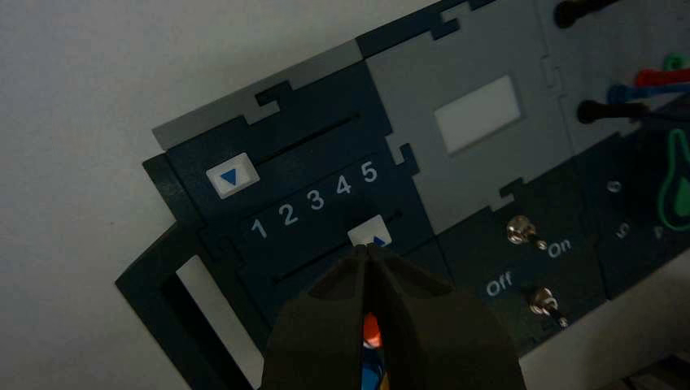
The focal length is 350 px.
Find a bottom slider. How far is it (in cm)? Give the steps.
Location: (370, 231)
Endpoints: (353, 244), (386, 228)
Apparent size = √((386 − 353)² + (244 − 228)²) = 37 px
Actual size ≈ 1.8 cm
Distance from the camera = focal length × actual size ÷ apparent size = 350 × 1.8 ÷ 37 = 17.0 cm
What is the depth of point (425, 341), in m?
0.071
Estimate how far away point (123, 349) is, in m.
0.176
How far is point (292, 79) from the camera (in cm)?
16.0
